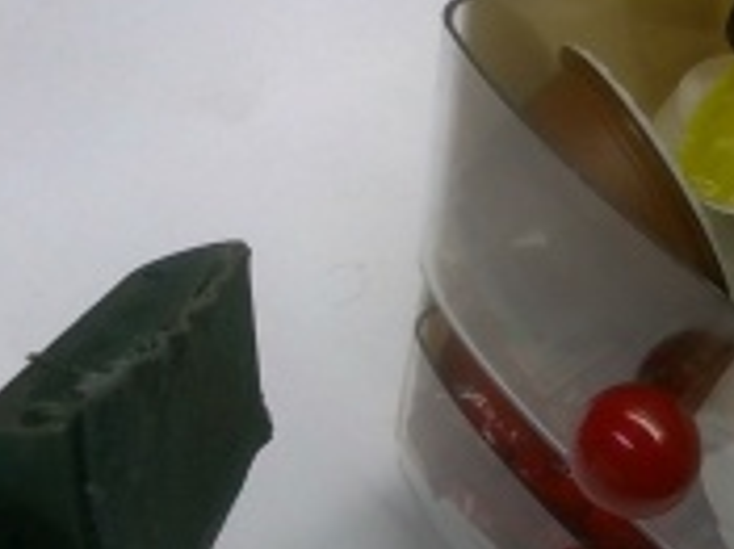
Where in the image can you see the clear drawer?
[547,295]

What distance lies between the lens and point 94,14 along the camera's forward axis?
388 mm

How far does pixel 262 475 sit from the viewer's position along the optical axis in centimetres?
26.3

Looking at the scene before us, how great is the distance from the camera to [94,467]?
2.66 inches

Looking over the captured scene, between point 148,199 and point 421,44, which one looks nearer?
point 148,199

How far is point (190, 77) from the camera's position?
366 mm

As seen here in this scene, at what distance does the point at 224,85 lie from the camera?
0.365 m

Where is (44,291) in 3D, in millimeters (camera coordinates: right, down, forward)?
(-98, 5, 301)

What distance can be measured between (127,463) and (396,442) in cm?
20.3

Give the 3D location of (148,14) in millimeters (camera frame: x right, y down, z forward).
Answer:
(-88, -108, 390)

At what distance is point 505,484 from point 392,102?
0.698ft

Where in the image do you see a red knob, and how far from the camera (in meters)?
(639, 446), 0.115 meters

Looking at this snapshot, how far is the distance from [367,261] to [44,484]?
247mm

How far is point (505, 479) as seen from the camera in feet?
0.597

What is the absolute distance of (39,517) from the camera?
0.068m

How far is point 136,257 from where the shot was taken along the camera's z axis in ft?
1.017

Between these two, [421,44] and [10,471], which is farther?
[421,44]

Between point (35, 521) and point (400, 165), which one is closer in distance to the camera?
point (35, 521)
